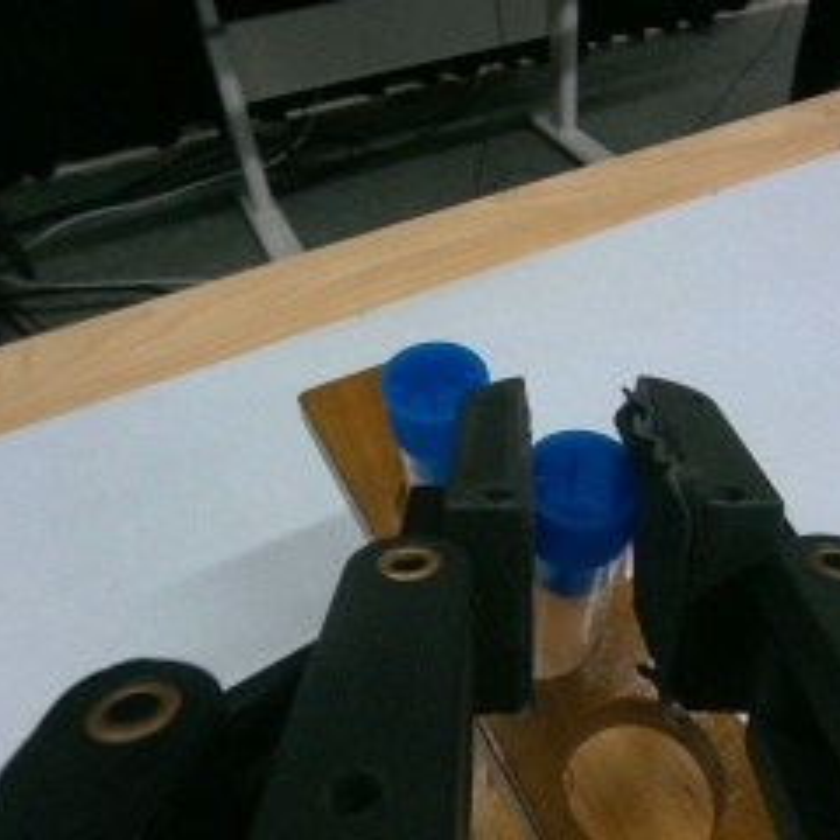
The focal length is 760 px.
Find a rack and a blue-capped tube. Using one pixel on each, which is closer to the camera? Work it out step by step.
Rack: pixel (348, 421), depth ~ 16.3 cm
Blue-capped tube: pixel (579, 491), depth ~ 9.1 cm
Compare the depths: 9.1 < 16.3
Answer: blue-capped tube
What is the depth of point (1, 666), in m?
0.221
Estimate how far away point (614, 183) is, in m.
0.456
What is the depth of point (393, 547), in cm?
7.2
